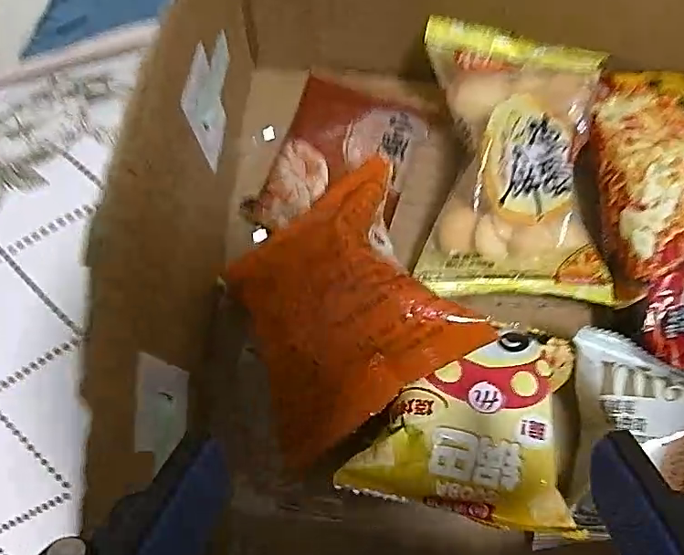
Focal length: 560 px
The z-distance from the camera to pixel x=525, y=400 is 18 centimeters.
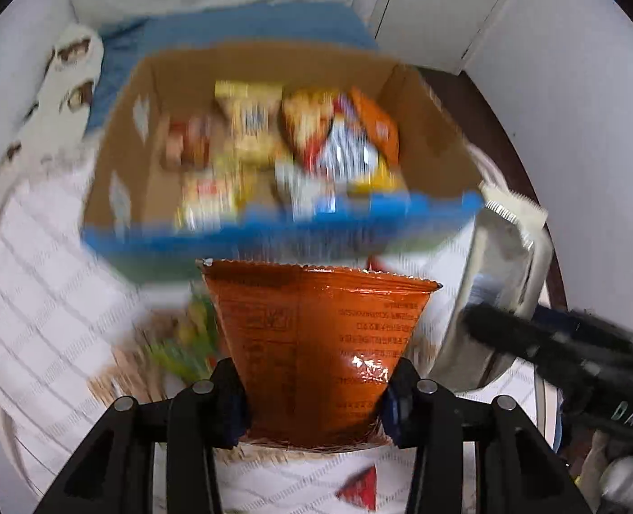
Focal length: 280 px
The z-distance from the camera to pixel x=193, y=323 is 25 centimeters.
